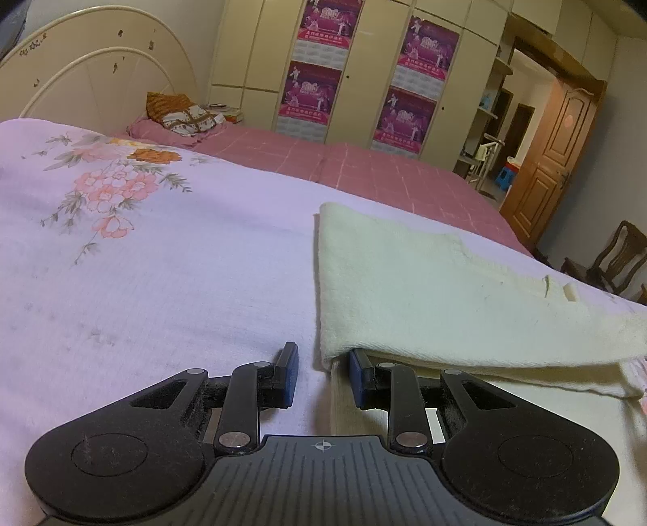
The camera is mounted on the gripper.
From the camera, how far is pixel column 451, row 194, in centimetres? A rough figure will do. Depth: 140 cm.
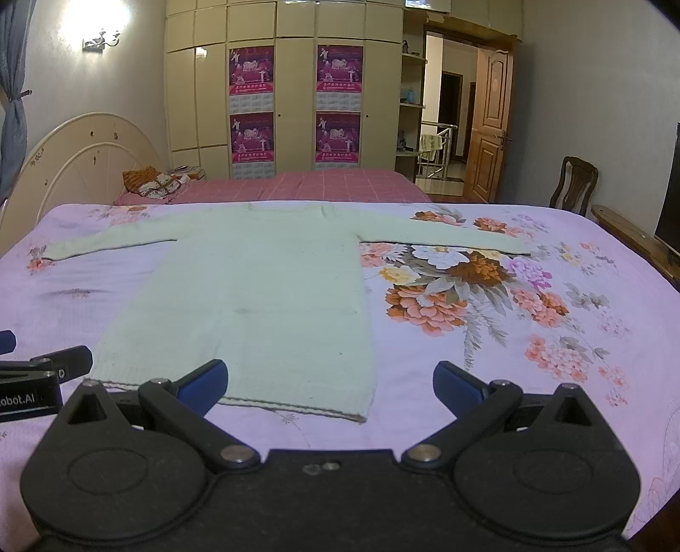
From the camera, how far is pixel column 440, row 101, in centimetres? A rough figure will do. Depth: 489 cm.
